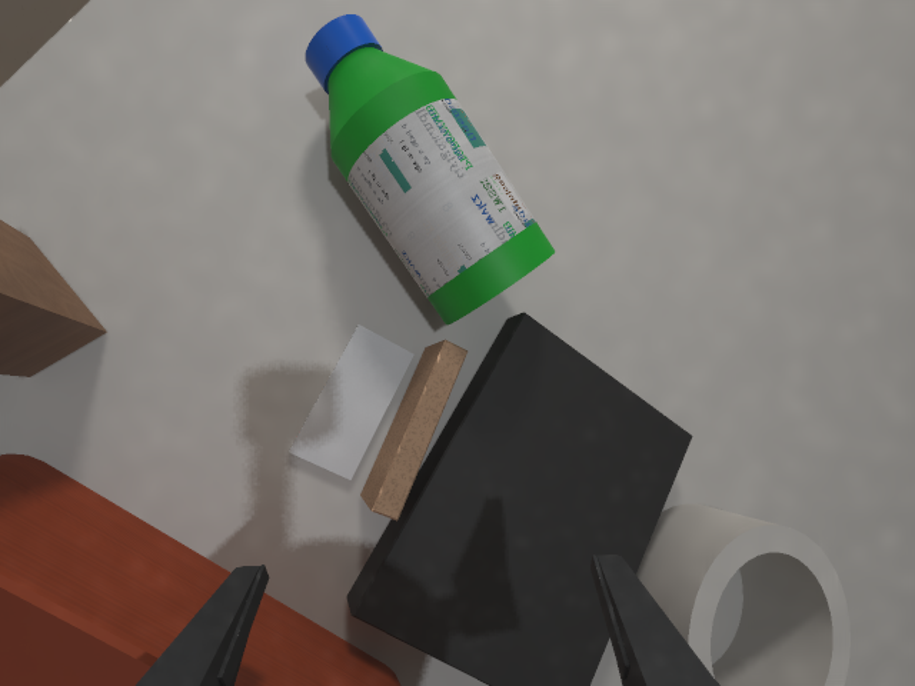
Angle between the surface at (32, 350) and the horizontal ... 90 deg
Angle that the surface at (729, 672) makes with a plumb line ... 0 deg
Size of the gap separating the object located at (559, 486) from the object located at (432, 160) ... 0.016 m
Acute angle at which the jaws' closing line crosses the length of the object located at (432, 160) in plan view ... 55 deg
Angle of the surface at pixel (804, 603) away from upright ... 0 deg
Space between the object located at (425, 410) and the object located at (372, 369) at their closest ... 0.004 m
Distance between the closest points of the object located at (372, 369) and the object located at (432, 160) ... 0.021 m
